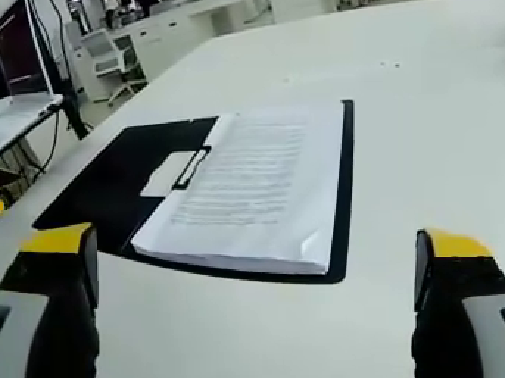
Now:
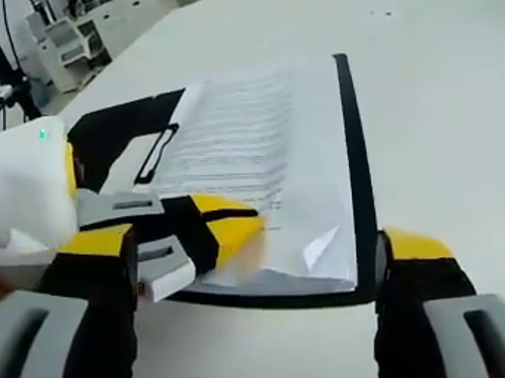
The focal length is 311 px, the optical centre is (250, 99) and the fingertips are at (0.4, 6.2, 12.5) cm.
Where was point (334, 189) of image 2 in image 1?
[324, 203]
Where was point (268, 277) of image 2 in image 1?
[266, 260]
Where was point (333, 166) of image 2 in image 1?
[326, 187]
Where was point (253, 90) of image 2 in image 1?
[272, 125]
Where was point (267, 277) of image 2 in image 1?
[265, 260]
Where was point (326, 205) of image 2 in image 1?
[316, 213]
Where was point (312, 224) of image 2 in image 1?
[304, 226]
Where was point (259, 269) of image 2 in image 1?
[261, 255]
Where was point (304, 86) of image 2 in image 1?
[313, 125]
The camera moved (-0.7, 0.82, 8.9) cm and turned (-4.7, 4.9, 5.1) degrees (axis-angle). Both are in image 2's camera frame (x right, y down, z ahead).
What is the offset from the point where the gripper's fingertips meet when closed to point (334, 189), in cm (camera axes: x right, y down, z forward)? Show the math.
Same point in image 1: (324, 203)
Lens distortion: small
Corrected for the turn = (324, 203) rotated by (4.7, -4.9, -5.1) degrees = (303, 168)
Parallax in x = 303 - 334 = -31 px
Pixels from centre = 303 - 250 = 53 px
Depth = (focal length * move right - pixels from centre * move ahead) / parallax = (311 * (-0.7) - 53 * 8.9) / (-31) = (-217.7 - 471.7) / (-31) = -689.4 / (-31) = 22.2 cm
Right of the camera ~ 6.4 cm
Down from the camera ~ 6.8 cm
Offset = (right, down, depth) - fingertips = (6.4, 6.8, 22.2) - (0.4, 6.2, 12.5) = (6.0, 0.6, 9.7) cm
Between the fingers? no
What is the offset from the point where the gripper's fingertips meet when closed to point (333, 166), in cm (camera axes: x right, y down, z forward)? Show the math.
Same point in image 1: (326, 187)
Lens distortion: small
Corrected for the turn = (326, 187) rotated by (4.7, -4.9, -5.1) degrees = (303, 153)
Parallax in x = 303 - 333 = -30 px
Pixels from centre = 303 - 250 = 53 px
Depth = (focal length * move right - pixels from centre * move ahead) / parallax = (311 * (-0.7) - 53 * 8.9) / (-30) = (-217.7 - 471.7) / (-30) = -689.4 / (-30) = 23.0 cm
Right of the camera ~ 6.4 cm
Down from the camera ~ 5.2 cm
Offset = (right, down, depth) - fingertips = (6.4, 5.2, 23.0) - (0.4, 6.2, 12.5) = (6.0, -1.0, 10.5) cm
Between the fingers? no
